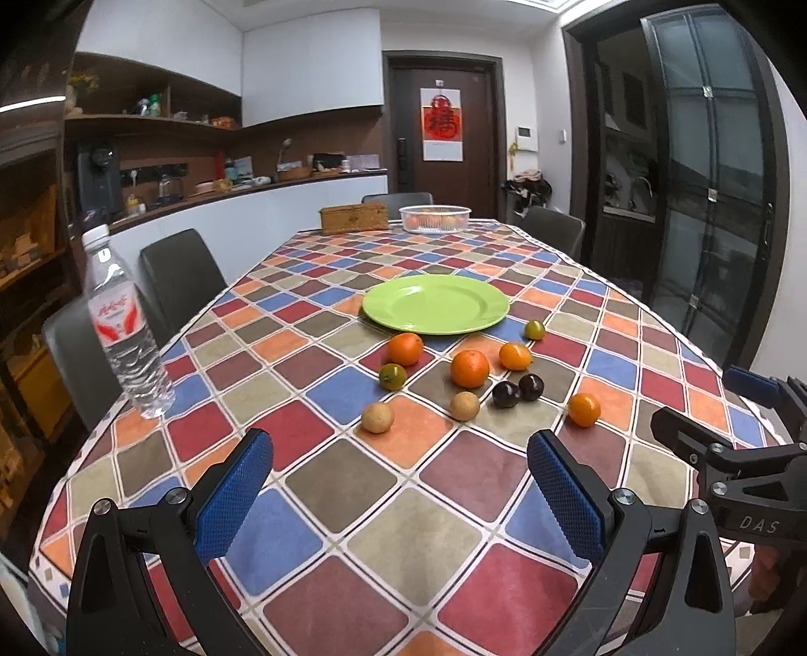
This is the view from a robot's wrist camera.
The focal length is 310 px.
The estimated distance from the white basket at (427,219) to the orange at (469,365) is 811 millimetres.
In camera coordinates, the green plate at (424,304) has a depth of 483 millimetres.
The width of the tan round fruit at (377,418) is 27 millimetres.
